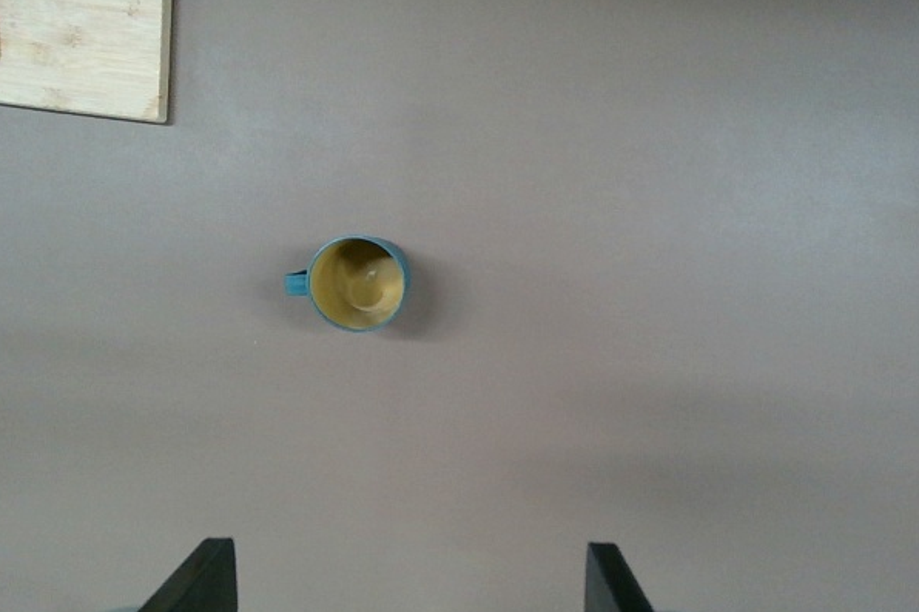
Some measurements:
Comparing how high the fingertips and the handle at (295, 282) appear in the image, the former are lower.
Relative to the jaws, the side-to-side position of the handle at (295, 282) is 125 mm to the left.
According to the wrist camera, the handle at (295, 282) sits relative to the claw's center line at 66 mm up.
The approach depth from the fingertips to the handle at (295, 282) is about 366 mm.
